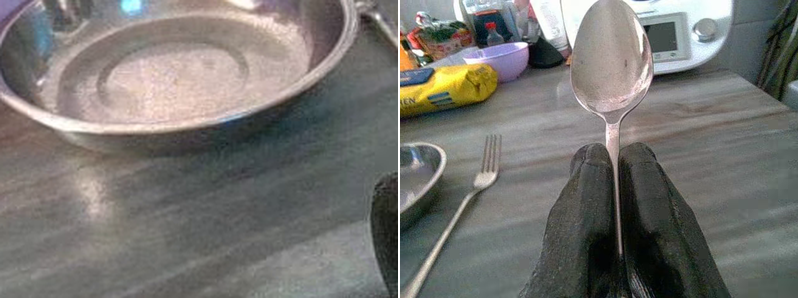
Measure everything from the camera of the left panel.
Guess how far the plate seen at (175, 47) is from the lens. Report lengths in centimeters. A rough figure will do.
29 centimeters

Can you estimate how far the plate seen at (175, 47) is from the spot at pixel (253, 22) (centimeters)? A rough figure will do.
4 centimeters

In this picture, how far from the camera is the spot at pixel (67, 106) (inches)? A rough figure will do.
10 inches

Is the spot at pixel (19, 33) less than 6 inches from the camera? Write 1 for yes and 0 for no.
0

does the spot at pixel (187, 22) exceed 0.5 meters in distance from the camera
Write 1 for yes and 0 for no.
0

